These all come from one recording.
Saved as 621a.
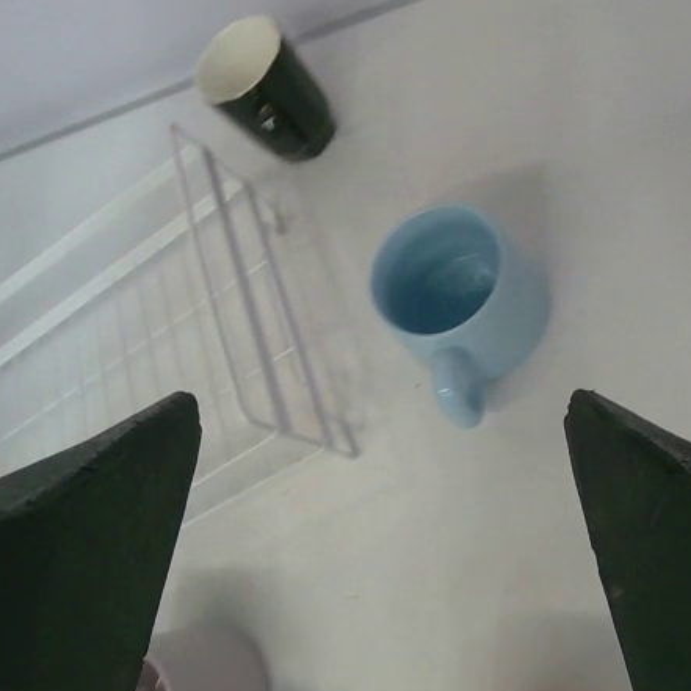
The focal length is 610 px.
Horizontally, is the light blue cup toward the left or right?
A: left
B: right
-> B: right
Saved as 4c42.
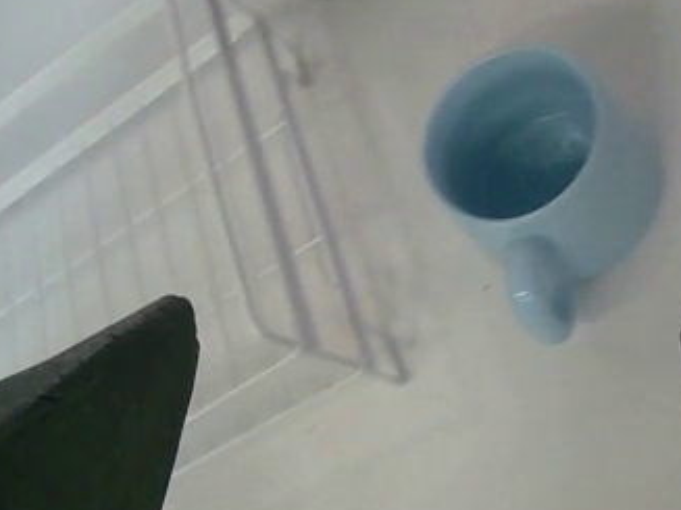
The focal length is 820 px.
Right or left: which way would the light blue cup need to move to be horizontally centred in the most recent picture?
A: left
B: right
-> A: left
